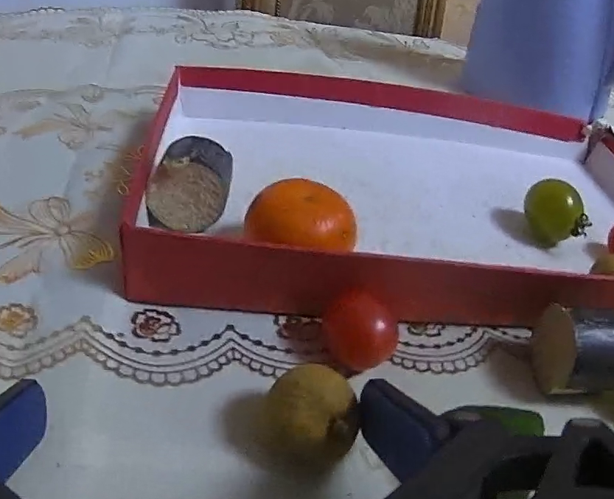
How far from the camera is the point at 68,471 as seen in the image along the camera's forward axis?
135 mm

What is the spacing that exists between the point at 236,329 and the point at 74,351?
58 millimetres

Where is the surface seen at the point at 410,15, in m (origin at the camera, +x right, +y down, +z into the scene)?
(0.213, -0.446, 0.983)

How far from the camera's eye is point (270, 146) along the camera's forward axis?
32.0cm

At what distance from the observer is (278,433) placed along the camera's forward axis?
0.483 feet

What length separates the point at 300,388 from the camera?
0.492 feet

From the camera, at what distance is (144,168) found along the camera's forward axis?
0.221 metres

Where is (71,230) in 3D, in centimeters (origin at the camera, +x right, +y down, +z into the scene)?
(-10.2, -0.9, 22.5)

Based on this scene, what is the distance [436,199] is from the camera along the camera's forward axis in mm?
303

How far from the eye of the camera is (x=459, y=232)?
0.279m

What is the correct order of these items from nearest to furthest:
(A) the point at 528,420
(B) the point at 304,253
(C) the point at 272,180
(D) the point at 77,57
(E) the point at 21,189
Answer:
(A) the point at 528,420
(B) the point at 304,253
(E) the point at 21,189
(C) the point at 272,180
(D) the point at 77,57

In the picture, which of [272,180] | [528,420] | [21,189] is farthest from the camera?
[272,180]

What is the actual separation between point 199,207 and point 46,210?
7.5 cm

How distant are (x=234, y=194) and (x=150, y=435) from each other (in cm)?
14.5

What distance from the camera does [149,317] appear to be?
0.194 meters

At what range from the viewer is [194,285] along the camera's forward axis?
195 millimetres

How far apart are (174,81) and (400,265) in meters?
0.194

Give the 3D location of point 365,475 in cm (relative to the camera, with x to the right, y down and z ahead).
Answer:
(2.0, 6.7, 15.5)

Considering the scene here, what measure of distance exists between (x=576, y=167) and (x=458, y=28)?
2.628ft

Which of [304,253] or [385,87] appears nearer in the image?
[304,253]

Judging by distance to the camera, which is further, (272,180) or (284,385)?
(272,180)

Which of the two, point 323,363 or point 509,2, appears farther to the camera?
point 509,2

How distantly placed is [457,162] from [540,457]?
0.920ft
